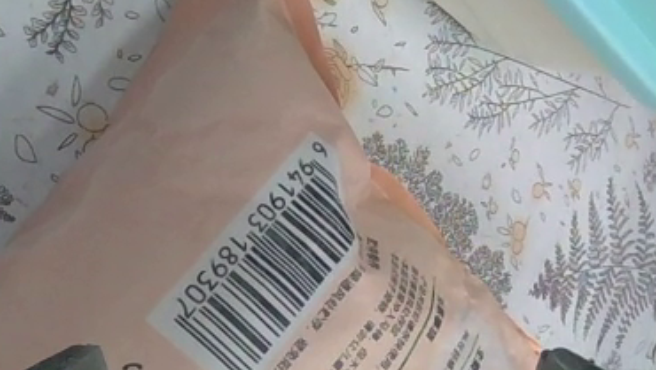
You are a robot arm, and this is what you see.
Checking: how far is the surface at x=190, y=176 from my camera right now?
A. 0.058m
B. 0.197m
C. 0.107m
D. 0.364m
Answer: B
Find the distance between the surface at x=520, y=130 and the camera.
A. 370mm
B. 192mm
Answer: A
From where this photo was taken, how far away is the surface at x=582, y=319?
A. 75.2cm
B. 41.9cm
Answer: B
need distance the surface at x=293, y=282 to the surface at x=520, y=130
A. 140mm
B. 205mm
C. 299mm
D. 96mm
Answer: B
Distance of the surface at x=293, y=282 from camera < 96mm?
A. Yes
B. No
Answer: B
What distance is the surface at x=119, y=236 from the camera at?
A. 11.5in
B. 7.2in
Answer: B
